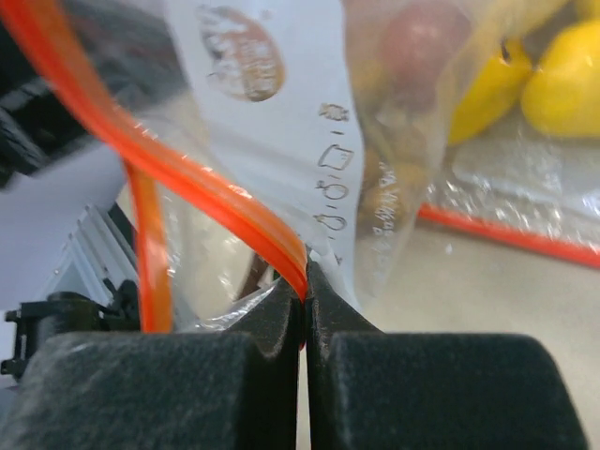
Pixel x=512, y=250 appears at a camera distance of 283 mm.
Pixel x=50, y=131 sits 131 mm from the camera.
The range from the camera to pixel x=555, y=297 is 261 mm.
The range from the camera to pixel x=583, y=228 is 262 mm.
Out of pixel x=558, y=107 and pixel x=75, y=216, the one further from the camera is pixel x=75, y=216.
